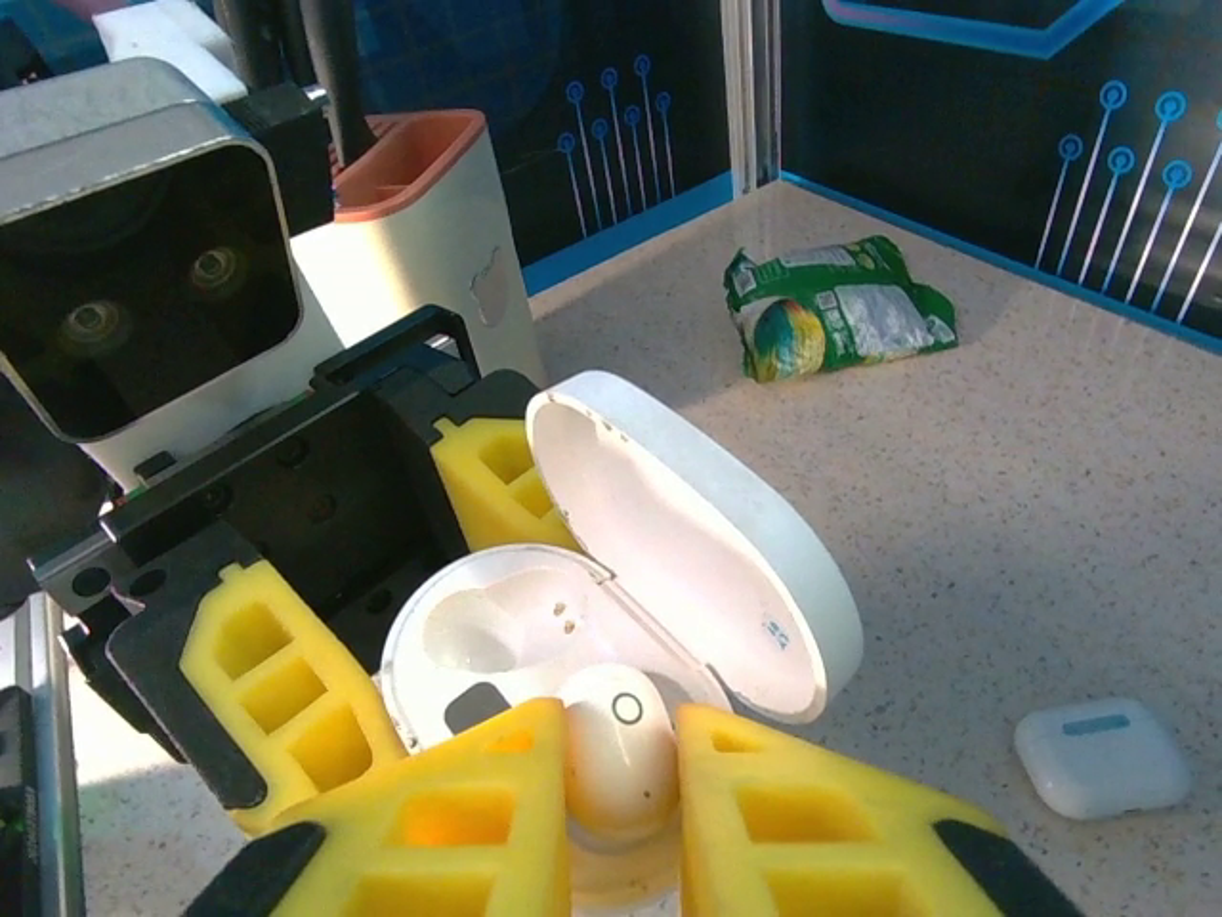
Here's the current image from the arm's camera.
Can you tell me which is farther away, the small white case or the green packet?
green packet
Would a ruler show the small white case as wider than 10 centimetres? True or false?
false
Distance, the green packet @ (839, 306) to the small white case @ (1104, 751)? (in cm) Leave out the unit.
32.5
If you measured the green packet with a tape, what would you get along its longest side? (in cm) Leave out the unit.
15.8
